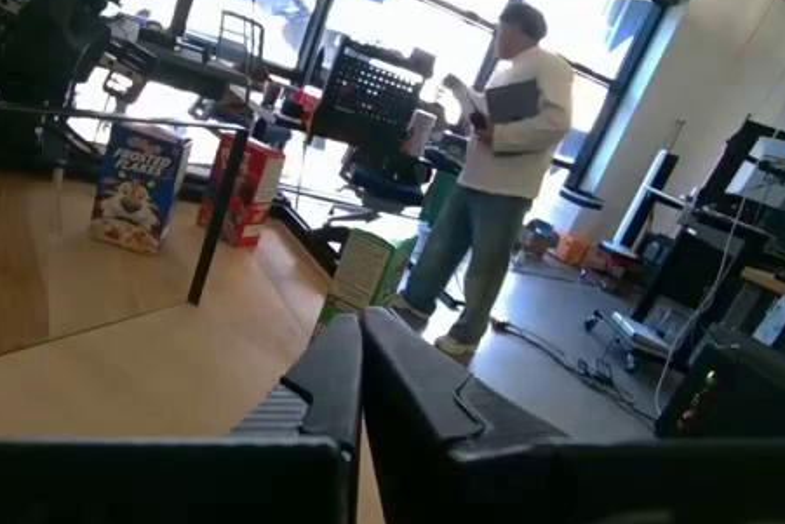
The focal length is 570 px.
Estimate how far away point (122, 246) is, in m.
0.577
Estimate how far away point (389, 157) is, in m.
2.869
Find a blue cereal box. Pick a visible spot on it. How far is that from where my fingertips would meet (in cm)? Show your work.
Where the fingertips would meet: pixel (365, 330), depth ≈ 10.9 cm
Blue cereal box: pixel (147, 152), depth ≈ 54.6 cm
Ahead = object depth − fingertip depth = 54.6 − 10.9 = 43.7 cm
Right of the fingertips ≈ -16.8 cm
Down from the fingertips ≈ -9.7 cm
Distance = √(ahead² + right² + down²) = √(43.7² + (-16.8)² + (-9.7)²) = 47.8 cm
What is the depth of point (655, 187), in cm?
469.9
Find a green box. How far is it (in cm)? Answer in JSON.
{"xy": [378, 249], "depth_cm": 46.8}
